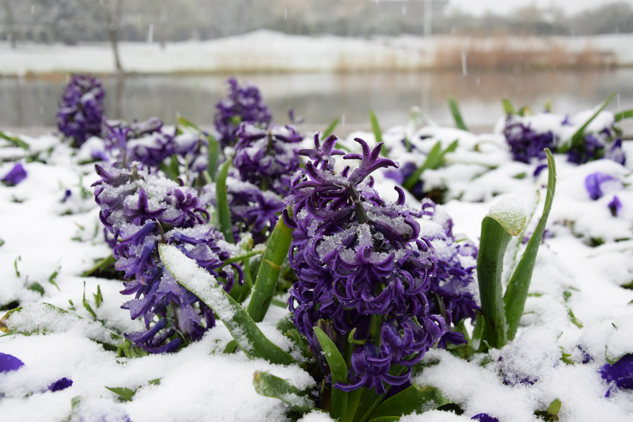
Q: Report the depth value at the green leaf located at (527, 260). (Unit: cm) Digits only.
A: 34.5
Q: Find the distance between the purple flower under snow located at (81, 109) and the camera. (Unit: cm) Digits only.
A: 88.5
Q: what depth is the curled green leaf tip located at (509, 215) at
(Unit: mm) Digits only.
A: 300
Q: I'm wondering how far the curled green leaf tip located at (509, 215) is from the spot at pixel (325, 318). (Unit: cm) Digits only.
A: 11.4
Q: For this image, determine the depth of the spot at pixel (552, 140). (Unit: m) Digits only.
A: 0.756
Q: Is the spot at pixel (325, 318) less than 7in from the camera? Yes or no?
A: No.
